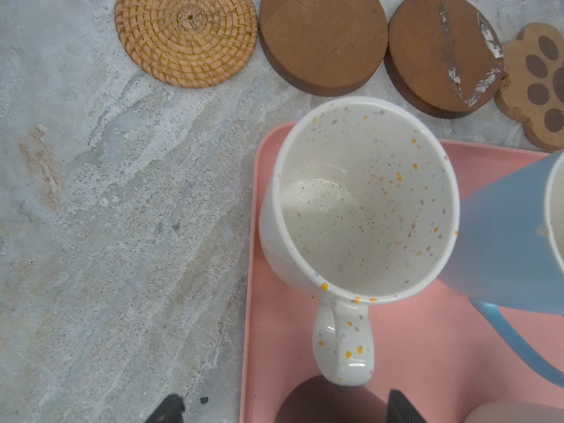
How far are you from the speckled cream mug at (x=360, y=206)? Measure from the fingertips.
16.1 centimeters.

